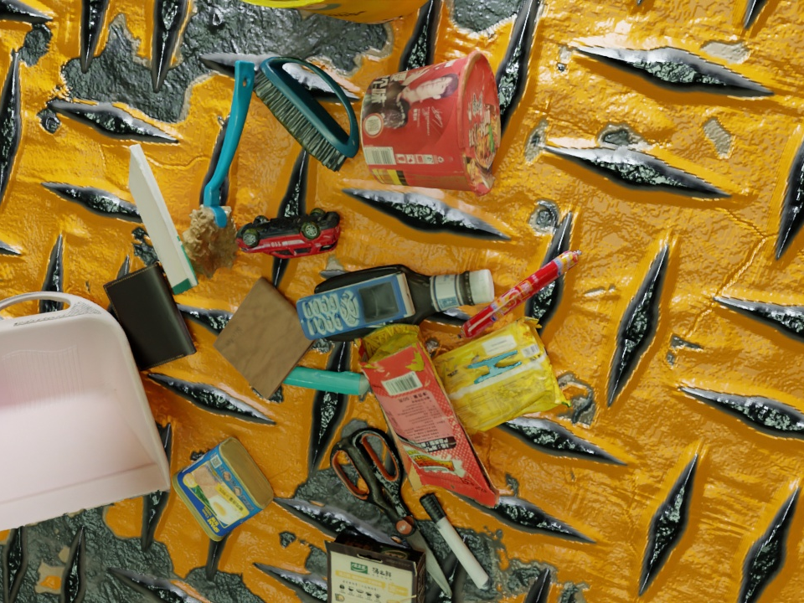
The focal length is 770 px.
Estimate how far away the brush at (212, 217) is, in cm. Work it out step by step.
Edge pixels: (234, 64), (214, 273)
Physical size across the view ≈ 23.2 cm
Apparent size = √((234 - 214)² + (273 - 64)²) = 210 px
Depth = focal length × physical size / apparent size = 770 × 23.2 / 210 = 85.1 cm
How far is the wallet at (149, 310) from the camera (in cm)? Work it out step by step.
Edge pixels: (129, 272), (167, 362)
Physical size across the view ≈ 12.2 cm
Apparent size = √((167 - 129)² + (362 - 272)²) = 98 px
Depth = focal length × physical size / apparent size = 770 × 12.2 / 98 = 95.9 cm
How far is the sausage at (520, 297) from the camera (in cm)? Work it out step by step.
Edge pixels: (461, 335), (579, 251)
Physical size across the view ≈ 15.2 cm
Apparent size = √((579 - 461)² + (335 - 251)²) = 145 px
Depth = focal length × physical size / apparent size = 770 × 15.2 / 145 = 80.7 cm
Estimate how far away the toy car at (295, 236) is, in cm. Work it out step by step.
Edge pixels: (237, 241), (340, 228)
Physical size across the view ≈ 11.8 cm
Apparent size = √((340 - 237)² + (241 - 228)²) = 104 px
Depth = focal length × physical size / apparent size = 770 × 11.8 / 104 = 87.4 cm
